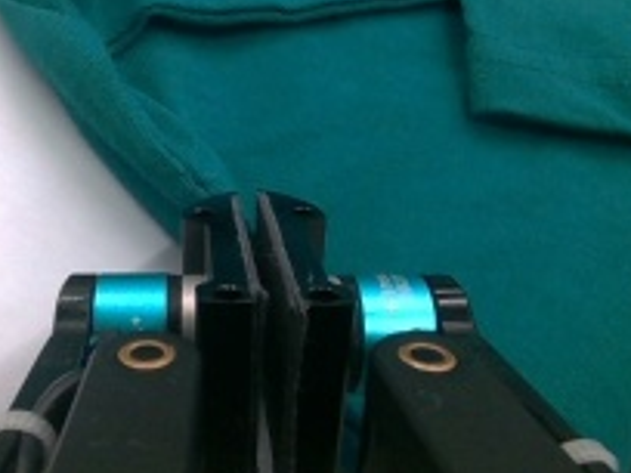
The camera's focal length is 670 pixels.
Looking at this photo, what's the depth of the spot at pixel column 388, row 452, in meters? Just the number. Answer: 0.075
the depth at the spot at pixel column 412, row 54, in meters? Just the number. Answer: 0.160
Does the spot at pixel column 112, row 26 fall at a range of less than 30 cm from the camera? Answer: yes
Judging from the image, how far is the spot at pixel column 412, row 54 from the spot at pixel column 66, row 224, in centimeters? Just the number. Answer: 8.9
